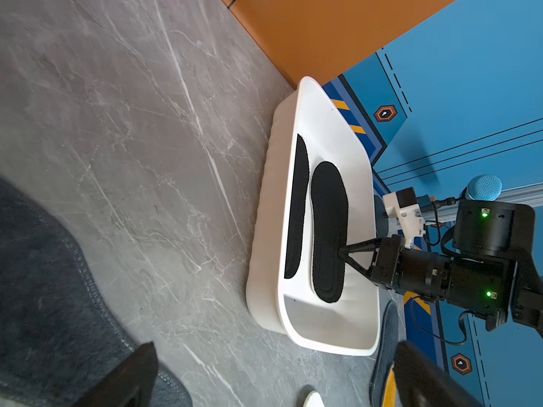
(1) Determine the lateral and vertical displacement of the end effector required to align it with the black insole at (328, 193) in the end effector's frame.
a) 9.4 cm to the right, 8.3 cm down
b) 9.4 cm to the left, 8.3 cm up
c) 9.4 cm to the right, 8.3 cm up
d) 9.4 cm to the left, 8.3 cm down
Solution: a
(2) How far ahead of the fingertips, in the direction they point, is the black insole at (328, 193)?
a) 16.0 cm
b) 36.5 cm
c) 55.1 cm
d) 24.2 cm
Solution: b
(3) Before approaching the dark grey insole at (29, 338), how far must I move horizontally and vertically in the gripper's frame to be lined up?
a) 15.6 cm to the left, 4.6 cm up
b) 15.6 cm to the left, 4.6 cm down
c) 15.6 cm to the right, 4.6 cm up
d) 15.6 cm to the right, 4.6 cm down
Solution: b
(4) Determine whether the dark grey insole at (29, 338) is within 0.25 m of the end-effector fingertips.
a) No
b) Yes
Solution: b
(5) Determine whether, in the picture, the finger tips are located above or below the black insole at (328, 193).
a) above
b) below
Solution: b
